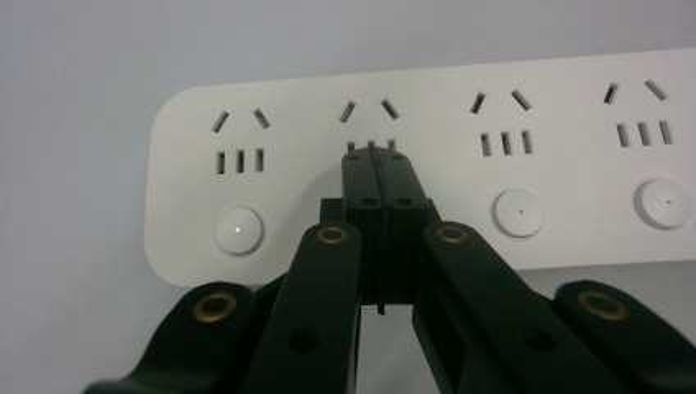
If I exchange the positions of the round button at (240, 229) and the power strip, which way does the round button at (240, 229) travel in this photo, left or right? right
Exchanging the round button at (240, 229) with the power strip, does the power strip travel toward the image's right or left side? left
